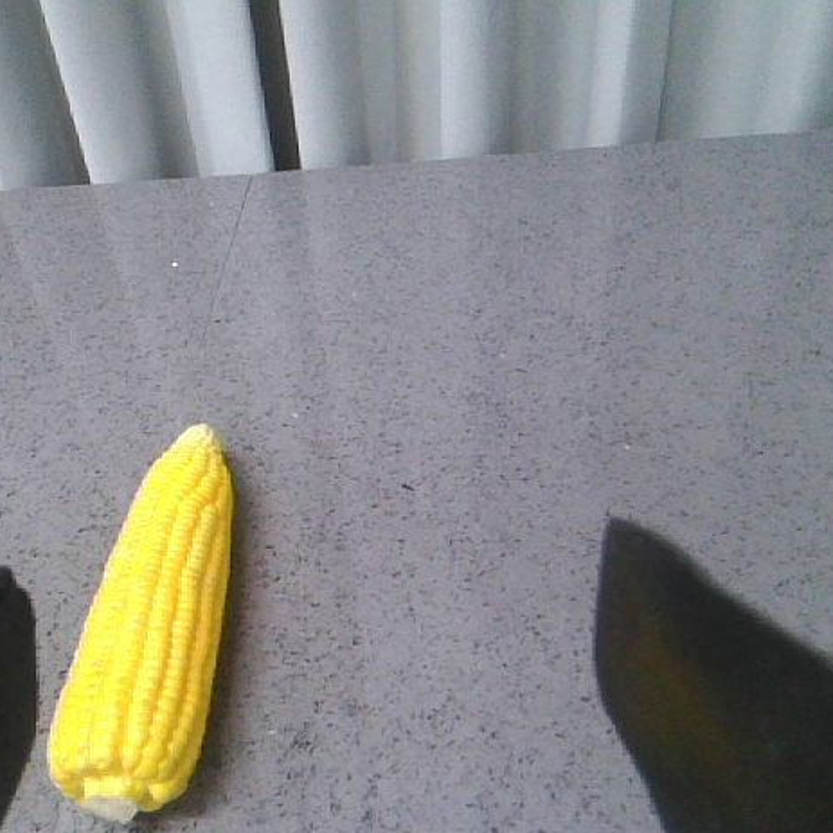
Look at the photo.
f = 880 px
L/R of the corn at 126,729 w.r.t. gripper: left
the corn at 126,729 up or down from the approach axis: down
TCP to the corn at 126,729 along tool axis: 13.2 centimetres
